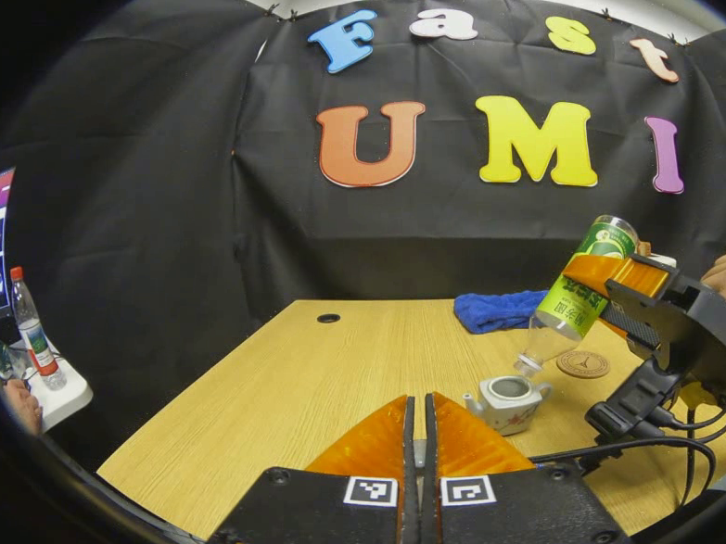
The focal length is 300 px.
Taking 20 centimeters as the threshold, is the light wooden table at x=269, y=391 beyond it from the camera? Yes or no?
Yes.

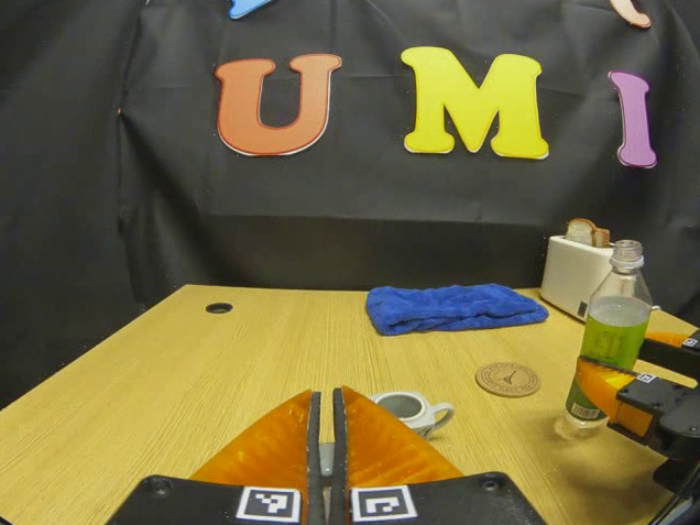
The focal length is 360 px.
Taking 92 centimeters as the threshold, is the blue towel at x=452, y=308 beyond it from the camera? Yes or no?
No.

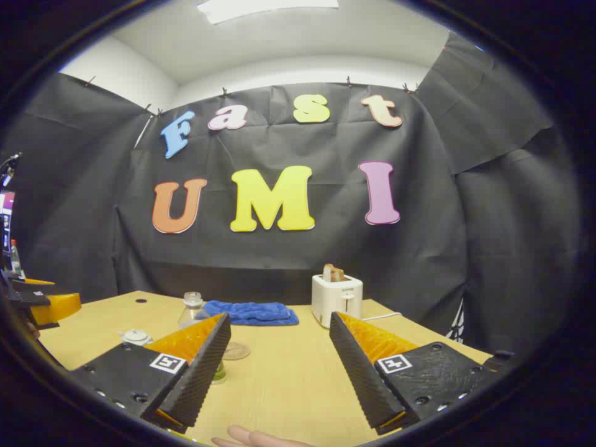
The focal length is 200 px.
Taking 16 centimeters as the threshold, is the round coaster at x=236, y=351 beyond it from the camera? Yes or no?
Yes.

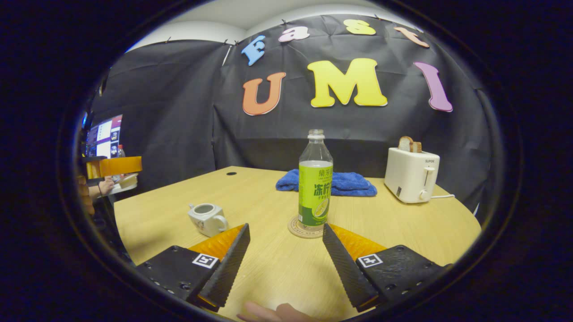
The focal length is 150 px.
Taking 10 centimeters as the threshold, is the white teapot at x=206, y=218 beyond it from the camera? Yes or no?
Yes.

